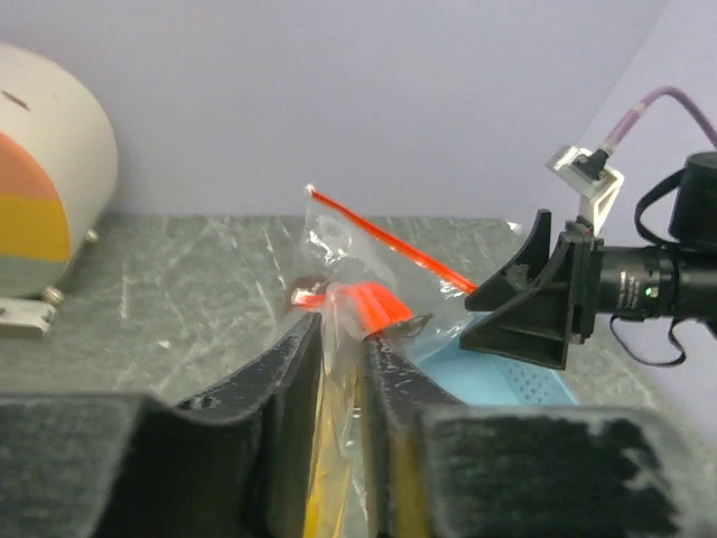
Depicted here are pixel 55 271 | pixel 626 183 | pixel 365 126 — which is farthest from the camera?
pixel 626 183

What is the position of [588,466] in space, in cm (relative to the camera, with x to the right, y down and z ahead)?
(1.7, 1.4, 3.2)

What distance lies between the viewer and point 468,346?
361 mm

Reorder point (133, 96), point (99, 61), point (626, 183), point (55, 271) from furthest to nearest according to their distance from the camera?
point (626, 183) > point (133, 96) > point (99, 61) > point (55, 271)

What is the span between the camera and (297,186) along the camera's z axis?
0.79 m

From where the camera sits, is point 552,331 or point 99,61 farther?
point 99,61

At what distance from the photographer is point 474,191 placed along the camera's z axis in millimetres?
961

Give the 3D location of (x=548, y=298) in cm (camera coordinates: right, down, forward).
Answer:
(14.7, 2.0, 33.5)

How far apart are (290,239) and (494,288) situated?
1.487ft

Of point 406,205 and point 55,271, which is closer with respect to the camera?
point 55,271

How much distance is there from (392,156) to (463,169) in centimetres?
17.7

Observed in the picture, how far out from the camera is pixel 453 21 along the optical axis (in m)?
0.67

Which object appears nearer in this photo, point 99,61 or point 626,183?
point 99,61

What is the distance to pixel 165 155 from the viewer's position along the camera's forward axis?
0.66 metres

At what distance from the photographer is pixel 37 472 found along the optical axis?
0.03 metres

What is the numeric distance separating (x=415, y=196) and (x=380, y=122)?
20.6cm

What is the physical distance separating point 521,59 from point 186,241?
647mm

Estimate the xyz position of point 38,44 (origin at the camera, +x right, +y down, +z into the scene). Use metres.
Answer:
(-0.374, -0.267, 0.510)

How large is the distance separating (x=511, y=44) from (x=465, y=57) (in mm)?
85

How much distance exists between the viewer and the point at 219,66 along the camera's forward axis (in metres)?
0.60

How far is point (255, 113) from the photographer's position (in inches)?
26.10

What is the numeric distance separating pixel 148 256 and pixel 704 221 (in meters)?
0.66

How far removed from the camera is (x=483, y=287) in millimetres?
405
